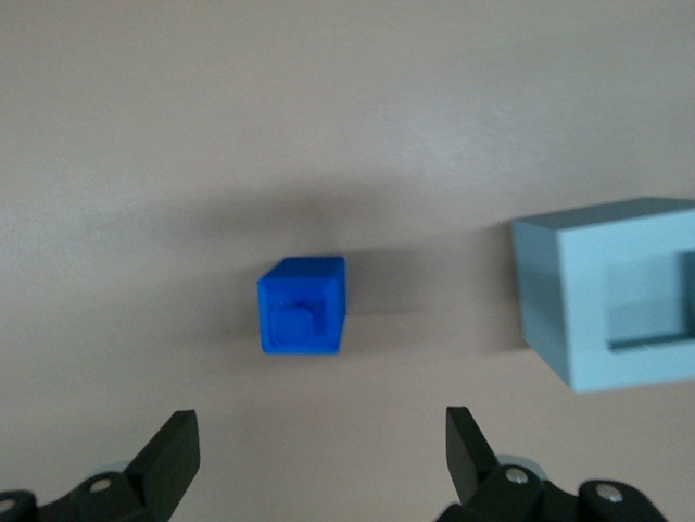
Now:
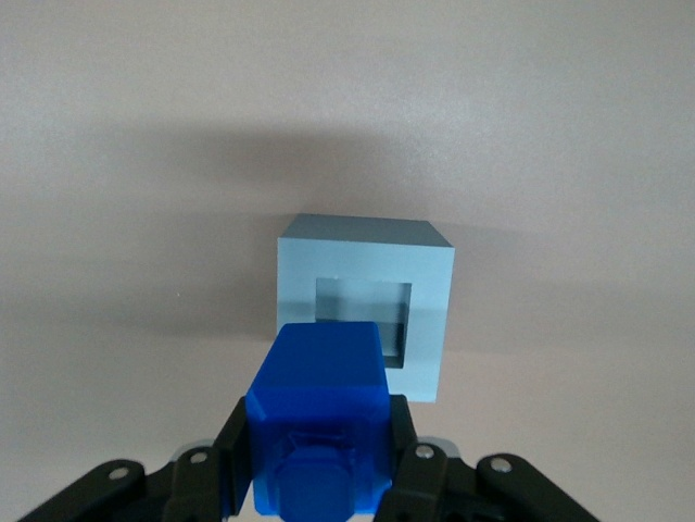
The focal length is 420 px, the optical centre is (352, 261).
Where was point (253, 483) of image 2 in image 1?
on the gripper
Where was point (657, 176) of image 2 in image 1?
out of view
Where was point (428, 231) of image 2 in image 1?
[664, 203]
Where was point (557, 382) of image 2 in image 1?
out of view
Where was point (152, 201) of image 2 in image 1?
[367, 239]
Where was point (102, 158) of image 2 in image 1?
[316, 208]
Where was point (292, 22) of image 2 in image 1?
[479, 42]
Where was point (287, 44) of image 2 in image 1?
[476, 63]
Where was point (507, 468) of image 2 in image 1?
on the gripper
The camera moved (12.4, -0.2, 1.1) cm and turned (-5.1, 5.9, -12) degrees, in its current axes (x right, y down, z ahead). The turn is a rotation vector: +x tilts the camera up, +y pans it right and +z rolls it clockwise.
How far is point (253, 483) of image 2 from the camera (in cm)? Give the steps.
Match in image 1: it moves with the camera, so can't triangulate
Estimated depth ≈ 13.3 cm
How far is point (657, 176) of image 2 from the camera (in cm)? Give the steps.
Match in image 1: out of view, so can't triangulate
Estimated depth ≈ 28.4 cm
